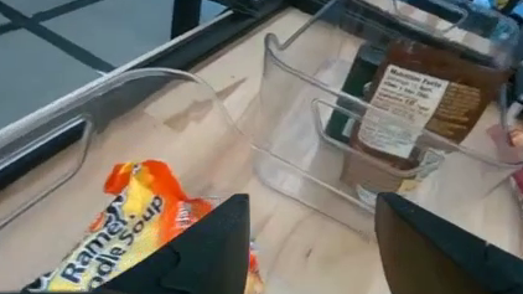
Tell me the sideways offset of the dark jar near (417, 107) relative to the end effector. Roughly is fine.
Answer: right by 8 centimetres
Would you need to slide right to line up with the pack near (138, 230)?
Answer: nope
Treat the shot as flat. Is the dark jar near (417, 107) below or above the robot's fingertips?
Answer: above
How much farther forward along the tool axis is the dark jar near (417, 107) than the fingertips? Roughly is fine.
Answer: approximately 16 centimetres
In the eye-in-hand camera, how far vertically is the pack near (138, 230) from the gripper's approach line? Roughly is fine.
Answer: down by 5 centimetres
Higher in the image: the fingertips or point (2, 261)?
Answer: the fingertips
